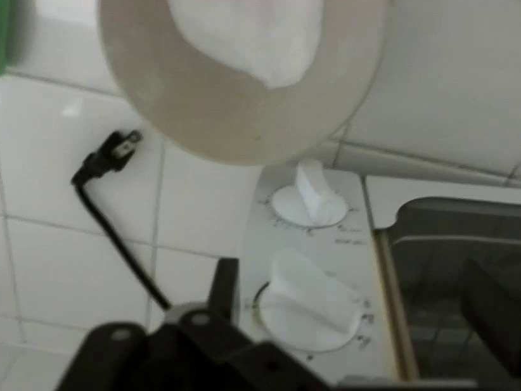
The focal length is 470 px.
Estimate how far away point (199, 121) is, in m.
0.245
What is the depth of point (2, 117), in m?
0.298
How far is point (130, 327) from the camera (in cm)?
11.3
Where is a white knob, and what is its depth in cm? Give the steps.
Location: (306, 201)
Opposite edges: (280, 216), (329, 186)
Apparent span = √((329 - 280)² + (216 - 186)²) = 57 px
Physical span ≈ 3.0 cm
Distance = focal length · physical span / apparent span = 470 · 3.0 / 57 = 24.7 cm
